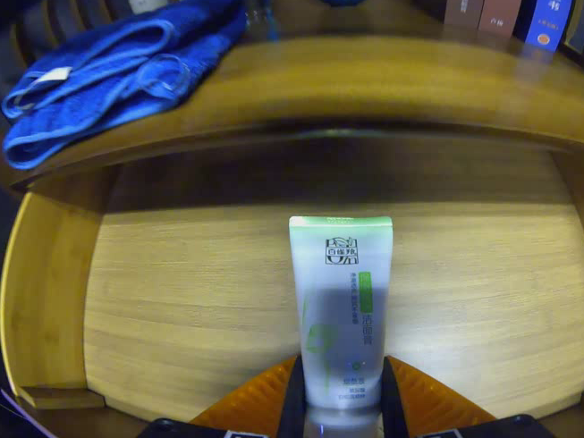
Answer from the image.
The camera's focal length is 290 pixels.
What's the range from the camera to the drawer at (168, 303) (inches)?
Roughly 8.5 inches.
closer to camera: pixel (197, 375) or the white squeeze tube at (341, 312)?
The nearer one is the white squeeze tube at (341, 312).
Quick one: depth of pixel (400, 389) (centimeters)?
Close to 9.0 centimeters.
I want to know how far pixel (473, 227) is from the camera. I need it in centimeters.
It's about 20.0 centimeters away.
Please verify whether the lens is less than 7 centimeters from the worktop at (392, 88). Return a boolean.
false
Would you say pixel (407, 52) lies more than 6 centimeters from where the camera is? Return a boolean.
true
